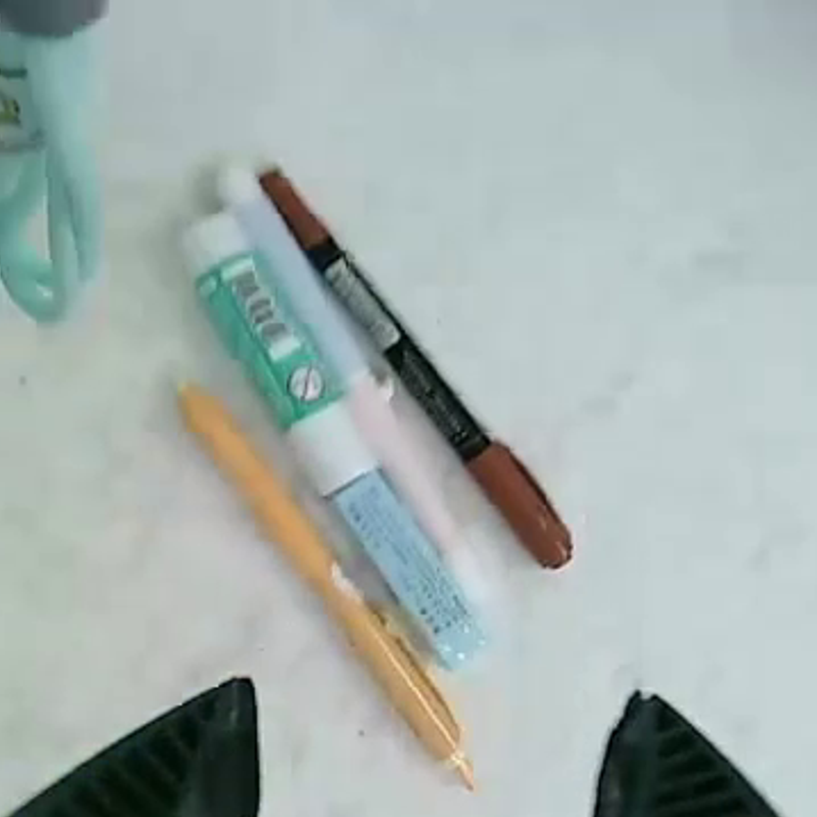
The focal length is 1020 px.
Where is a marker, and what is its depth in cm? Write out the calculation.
Pixel: (497, 467)
Edge pixels: (271, 168), (566, 561)
Apparent size = sqrt((566 - 271)^2 + (561 - 168)^2) = 491 px
Actual size ≈ 14.8 cm
Depth = focal length * actual size / apparent size = 1020 * 14.8 / 491 = 30.7 cm
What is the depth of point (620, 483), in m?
0.32
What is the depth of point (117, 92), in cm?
30.2
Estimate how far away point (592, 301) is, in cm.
32.4
